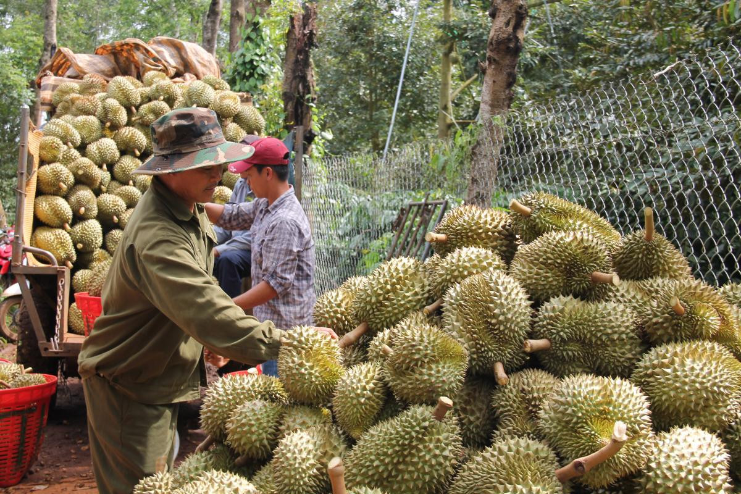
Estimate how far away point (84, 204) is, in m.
5.594
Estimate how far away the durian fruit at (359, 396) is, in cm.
179.9
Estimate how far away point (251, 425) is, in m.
1.880
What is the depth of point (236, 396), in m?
2.049
